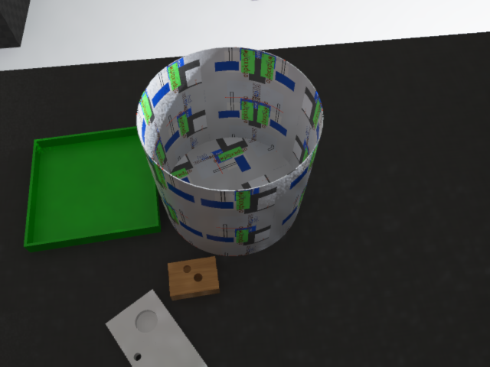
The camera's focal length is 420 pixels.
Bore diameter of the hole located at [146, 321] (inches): 1.2
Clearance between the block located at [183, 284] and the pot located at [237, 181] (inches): 0.4
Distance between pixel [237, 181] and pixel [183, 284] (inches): 7.5
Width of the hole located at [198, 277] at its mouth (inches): 0.5
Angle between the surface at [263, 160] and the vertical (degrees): 90
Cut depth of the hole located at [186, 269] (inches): 0.3
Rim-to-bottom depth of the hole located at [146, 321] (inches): 0.3
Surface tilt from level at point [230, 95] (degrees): 89
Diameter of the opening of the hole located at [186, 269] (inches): 0.5
